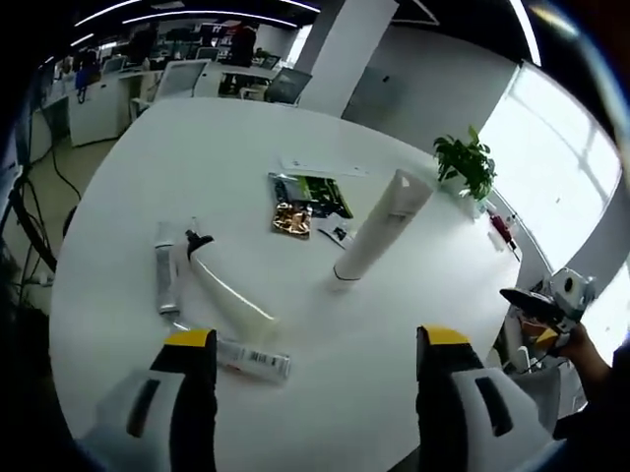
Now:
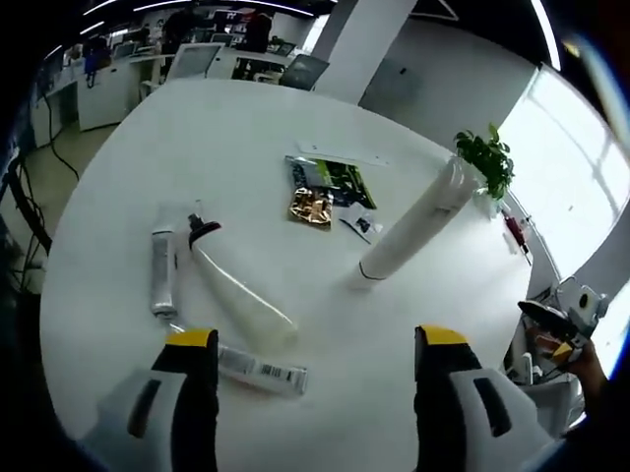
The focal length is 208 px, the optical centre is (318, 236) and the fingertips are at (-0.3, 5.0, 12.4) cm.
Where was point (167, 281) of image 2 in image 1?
[171, 286]
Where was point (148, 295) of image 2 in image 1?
[153, 298]
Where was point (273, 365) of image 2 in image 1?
[259, 352]
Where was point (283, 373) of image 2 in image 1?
[268, 359]
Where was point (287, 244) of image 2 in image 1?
[271, 253]
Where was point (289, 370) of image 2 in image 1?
[274, 357]
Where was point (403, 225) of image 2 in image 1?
[363, 232]
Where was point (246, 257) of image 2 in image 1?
[237, 265]
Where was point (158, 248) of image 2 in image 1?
[162, 258]
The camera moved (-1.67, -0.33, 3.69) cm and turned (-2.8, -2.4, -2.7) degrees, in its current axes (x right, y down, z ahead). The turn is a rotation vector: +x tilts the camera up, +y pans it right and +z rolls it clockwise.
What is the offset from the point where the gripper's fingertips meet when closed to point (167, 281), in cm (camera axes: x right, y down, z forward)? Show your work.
Same point in image 1: (171, 286)
Lens distortion: too large to triangulate
Estimated depth: about 14.3 cm
Right of the camera: about -13.2 cm
Down from the camera: about 4.0 cm
From the fingertips = (right, down, depth) - fingertips = (-13.2, 4.0, 14.3) - (-0.3, 5.0, 12.4) = (-12.9, -1.0, 1.9) cm
Between the fingers? no
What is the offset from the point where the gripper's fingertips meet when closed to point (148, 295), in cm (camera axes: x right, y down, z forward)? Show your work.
Same point in image 1: (153, 298)
Lens distortion: too large to triangulate
Estimated depth: about 14.8 cm
Right of the camera: about -17.0 cm
Down from the camera: about 5.9 cm
From the fingertips = (right, down, depth) - fingertips = (-17.0, 5.9, 14.8) - (-0.3, 5.0, 12.4) = (-16.7, 0.9, 2.4) cm
Between the fingers? no
